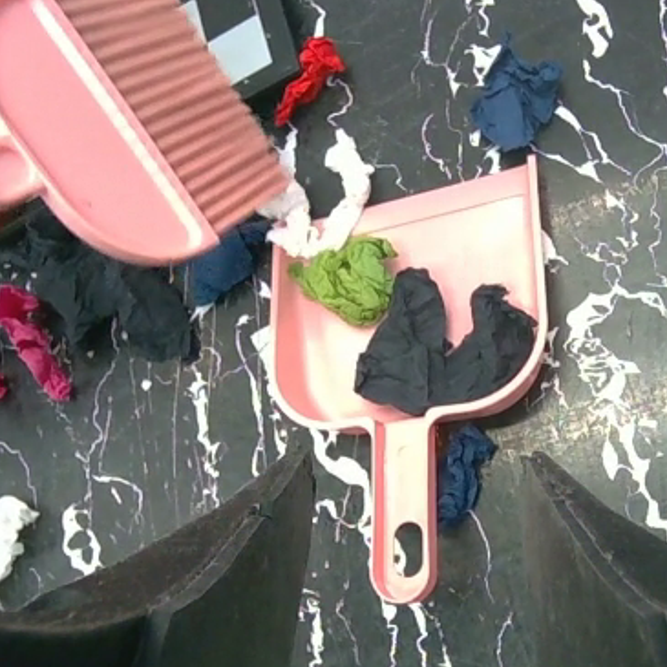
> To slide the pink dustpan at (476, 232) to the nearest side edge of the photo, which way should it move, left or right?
right
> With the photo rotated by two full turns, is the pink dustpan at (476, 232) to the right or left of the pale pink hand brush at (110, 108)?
right
